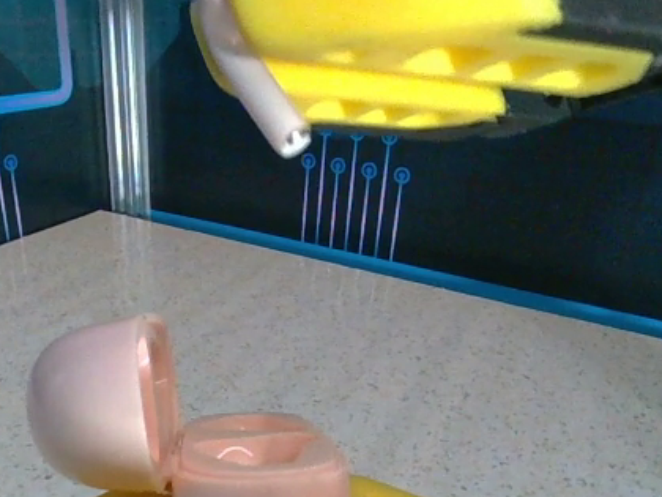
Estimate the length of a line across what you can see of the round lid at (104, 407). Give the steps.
Actual span ≈ 1.8 cm
Edges: (104, 324), (104, 488)
Span in pixels = 488 − 324 = 164 px
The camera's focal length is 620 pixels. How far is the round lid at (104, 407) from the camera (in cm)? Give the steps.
Distance = focal length × actual span ÷ span in pixels = 620 × 1.8 ÷ 164 = 6.8 cm
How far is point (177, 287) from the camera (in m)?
0.590
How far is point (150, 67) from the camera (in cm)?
76.6
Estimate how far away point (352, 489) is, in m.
0.078
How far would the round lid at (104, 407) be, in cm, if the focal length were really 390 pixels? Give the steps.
Distance = focal length × actual span ÷ span in pixels = 390 × 1.8 ÷ 164 = 4.3 cm
